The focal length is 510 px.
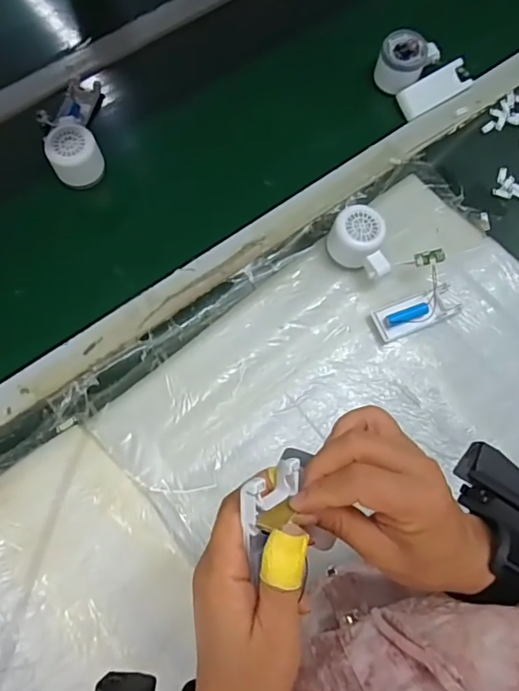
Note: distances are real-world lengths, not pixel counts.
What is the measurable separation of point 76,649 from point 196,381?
0.909ft

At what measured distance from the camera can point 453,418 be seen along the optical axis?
558 mm

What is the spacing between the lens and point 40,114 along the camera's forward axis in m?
0.642

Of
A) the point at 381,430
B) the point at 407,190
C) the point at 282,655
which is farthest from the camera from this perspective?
the point at 407,190

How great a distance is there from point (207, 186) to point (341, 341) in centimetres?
26.5

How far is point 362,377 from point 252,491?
31.7cm

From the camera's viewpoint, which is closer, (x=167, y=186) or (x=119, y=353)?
(x=119, y=353)

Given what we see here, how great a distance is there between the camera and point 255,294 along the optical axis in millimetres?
590

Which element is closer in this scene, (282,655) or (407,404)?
(282,655)

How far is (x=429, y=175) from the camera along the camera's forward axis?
0.648 m

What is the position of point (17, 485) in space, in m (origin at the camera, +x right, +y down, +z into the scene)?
(-0.246, 0.142, 0.521)

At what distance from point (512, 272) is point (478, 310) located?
0.063 m

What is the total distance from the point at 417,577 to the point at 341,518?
52mm

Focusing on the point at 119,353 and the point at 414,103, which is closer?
the point at 119,353

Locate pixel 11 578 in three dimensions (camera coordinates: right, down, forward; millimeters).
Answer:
(-238, 224, 493)

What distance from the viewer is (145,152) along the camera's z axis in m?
0.666

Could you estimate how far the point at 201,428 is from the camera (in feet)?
1.804

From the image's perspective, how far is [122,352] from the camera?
573 mm

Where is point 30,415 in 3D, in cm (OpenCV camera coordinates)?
(-24.6, 7.6, 55.1)

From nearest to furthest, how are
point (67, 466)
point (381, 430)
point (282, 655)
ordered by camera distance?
point (282, 655), point (381, 430), point (67, 466)

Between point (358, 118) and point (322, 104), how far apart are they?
0.174ft

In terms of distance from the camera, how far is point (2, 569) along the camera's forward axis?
49.6 centimetres

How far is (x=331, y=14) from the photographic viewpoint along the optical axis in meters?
0.736
